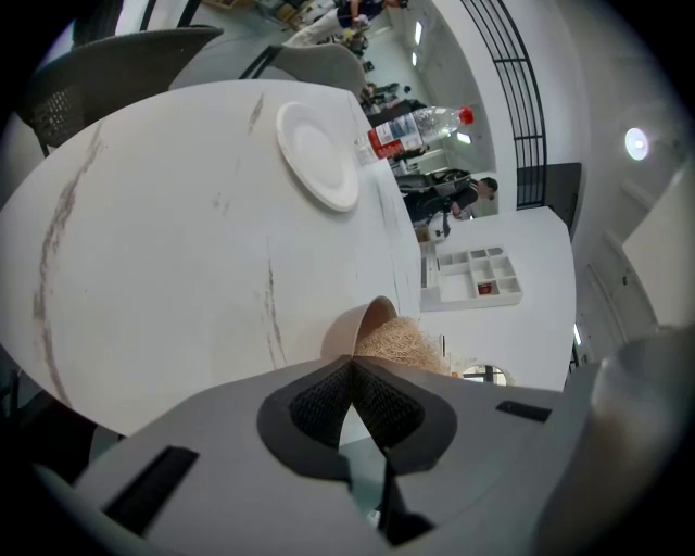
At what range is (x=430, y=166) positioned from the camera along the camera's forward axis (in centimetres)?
587.1

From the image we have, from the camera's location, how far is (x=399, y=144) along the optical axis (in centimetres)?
23.8

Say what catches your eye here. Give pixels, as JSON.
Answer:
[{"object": "bowl", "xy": [350, 330]}, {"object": "scrubber", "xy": [403, 346]}]

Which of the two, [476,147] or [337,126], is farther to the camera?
[476,147]

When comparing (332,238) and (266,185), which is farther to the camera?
(332,238)

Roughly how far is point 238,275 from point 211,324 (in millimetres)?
34

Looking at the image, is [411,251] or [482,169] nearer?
[411,251]

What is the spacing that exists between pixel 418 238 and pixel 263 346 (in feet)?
9.89

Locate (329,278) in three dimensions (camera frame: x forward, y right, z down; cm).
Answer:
(17.1, -2.0, 0.3)

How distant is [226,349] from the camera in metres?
0.08

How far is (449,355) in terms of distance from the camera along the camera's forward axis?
67.23 inches

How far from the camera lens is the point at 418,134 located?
0.21 meters

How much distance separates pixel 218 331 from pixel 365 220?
0.25 meters

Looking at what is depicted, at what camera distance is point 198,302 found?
72 mm

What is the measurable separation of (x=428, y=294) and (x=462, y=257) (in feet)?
3.36

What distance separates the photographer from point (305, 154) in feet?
0.50

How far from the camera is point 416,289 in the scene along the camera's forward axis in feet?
1.87

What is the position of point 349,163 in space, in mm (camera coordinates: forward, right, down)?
(225, 0, -175)
